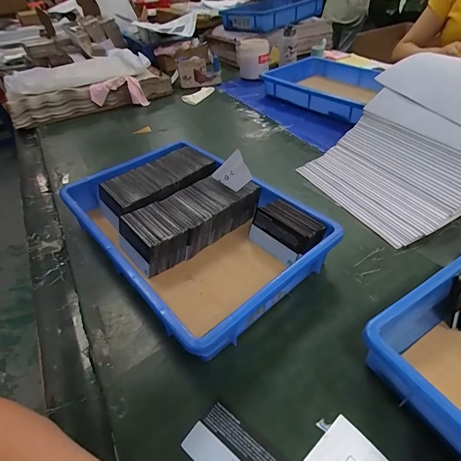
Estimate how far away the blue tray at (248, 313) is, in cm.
45.1
